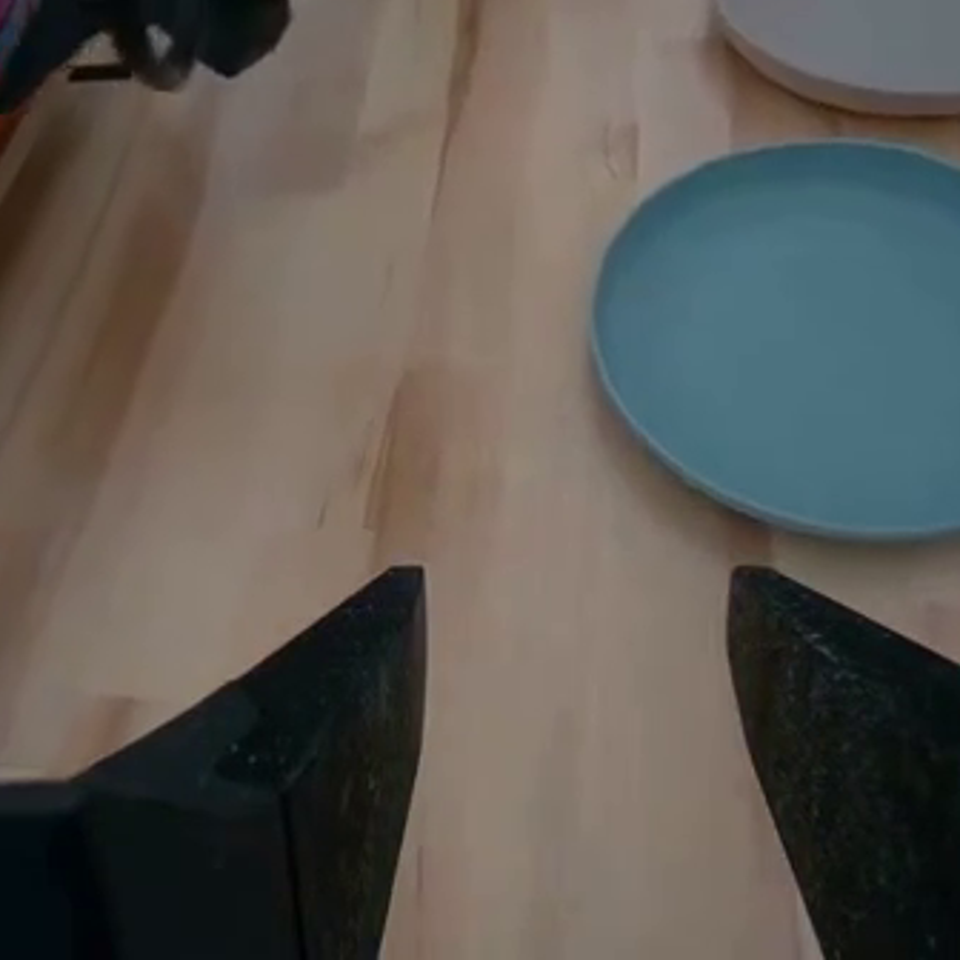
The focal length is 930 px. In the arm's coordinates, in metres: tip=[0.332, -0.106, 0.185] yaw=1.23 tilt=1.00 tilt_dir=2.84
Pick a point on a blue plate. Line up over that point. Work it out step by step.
Blue plate: at (852, 330)
Spot straight below the gripper: (590, 927)
Gap right in the picture ≈ 0.116 m
Gap up in the picture ≈ 0.209 m
Picture right, in the arm's axes = (cos(yaw), sin(yaw)) = (cos(1.23), sin(1.23)) = (0.334, 0.942)
Picture up, in the arm's axes = (-sin(yaw), cos(yaw)) = (-0.942, 0.334)
Move = gap right · picture right + gap up · picture up = 0.116 · (0.334, 0.942) + 0.209 · (-0.942, 0.334) = (-0.158, 0.179) m
New position = tip + move = (0.332, -0.106) + (-0.158, 0.179) = (0.174, 0.073) m
Length of the move = √((-0.158)² + 0.179²) = 0.239 m
Lined up to begin with (within 0.02 m)? 0.239 ≥ 0.02, so no
